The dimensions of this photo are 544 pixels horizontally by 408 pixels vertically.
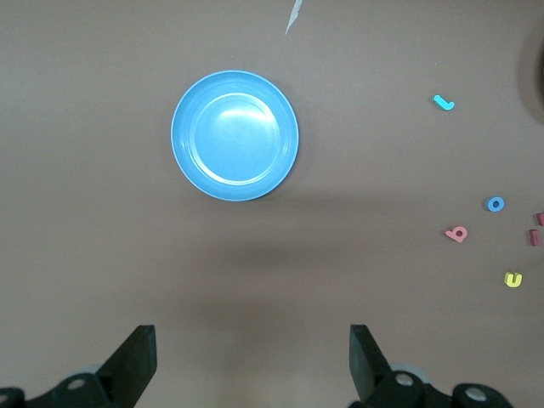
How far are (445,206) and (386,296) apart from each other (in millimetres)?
182

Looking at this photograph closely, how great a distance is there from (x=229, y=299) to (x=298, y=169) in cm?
25.9

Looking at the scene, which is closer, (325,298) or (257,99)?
(257,99)

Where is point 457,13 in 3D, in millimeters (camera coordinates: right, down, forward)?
(267, -284, 476)

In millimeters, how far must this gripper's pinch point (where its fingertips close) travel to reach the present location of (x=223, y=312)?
452

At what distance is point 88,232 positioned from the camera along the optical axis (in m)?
0.571

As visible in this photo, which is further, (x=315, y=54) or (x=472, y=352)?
(x=472, y=352)

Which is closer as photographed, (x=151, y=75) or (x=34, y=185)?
(x=151, y=75)

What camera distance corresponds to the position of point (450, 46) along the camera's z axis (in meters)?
0.486

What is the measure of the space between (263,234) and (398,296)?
0.260 metres

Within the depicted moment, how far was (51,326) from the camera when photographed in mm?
614

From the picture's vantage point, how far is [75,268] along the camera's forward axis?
0.586 meters

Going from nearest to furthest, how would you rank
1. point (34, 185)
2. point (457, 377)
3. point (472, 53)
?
point (472, 53) → point (34, 185) → point (457, 377)

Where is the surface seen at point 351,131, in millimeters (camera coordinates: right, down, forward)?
(121, -120, 519)

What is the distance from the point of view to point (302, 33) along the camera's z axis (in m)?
0.492

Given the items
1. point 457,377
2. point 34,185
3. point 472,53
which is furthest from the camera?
point 457,377

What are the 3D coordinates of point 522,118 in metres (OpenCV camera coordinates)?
(0.382, -0.137, 0.503)

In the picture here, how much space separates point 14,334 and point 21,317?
4.1 cm

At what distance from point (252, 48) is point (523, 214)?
0.511m

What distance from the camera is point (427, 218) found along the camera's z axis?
1.784 ft

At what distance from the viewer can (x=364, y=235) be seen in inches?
21.77

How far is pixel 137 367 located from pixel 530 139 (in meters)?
0.616

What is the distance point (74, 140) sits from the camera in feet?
1.769

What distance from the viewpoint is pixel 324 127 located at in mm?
520

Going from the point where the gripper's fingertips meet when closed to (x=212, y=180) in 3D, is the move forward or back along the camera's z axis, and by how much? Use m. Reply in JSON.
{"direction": "forward", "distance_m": 0.368}

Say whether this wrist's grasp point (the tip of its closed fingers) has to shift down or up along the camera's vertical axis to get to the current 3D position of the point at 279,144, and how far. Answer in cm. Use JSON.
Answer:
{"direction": "up", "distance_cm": 16.2}

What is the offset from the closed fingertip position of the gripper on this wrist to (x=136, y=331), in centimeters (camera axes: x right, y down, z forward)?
(-5.1, -0.7, -1.9)
